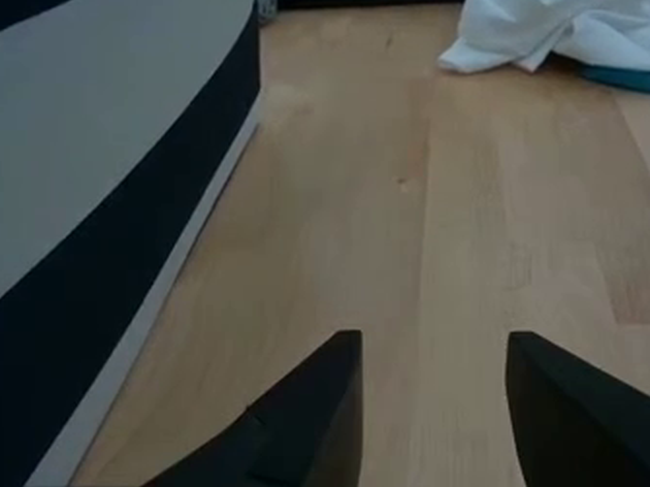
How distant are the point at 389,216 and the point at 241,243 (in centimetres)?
8.1

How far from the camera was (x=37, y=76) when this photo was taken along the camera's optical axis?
0.184 metres

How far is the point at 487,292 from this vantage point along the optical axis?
0.932 feet

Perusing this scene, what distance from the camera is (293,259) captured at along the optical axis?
32.3 centimetres

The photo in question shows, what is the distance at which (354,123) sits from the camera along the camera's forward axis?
1.440 ft

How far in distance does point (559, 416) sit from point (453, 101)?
0.397 meters

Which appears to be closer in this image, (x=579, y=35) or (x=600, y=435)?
(x=600, y=435)

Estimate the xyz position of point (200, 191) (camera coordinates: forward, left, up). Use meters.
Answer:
(0.335, 0.064, 0.027)

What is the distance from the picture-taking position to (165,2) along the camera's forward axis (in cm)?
25.9

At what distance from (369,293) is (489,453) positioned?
0.100 metres

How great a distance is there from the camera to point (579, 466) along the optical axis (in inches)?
2.92

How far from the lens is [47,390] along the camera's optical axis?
0.691 feet

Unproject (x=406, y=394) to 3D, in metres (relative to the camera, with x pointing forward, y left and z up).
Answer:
(0.243, -0.032, -0.059)

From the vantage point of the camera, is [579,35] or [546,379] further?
[579,35]

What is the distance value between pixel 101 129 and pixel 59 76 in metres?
0.030

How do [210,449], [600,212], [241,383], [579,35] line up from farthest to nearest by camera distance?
[579,35], [600,212], [241,383], [210,449]

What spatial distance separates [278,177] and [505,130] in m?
0.151

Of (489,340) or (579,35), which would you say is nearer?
(489,340)

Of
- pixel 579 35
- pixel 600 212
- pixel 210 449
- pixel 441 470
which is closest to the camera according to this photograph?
pixel 210 449

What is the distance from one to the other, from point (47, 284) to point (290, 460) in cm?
16.3

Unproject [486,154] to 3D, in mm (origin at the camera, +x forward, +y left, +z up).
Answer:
(384, -100, 55)

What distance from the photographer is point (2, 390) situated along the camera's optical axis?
18.8cm

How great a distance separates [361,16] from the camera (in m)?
0.630
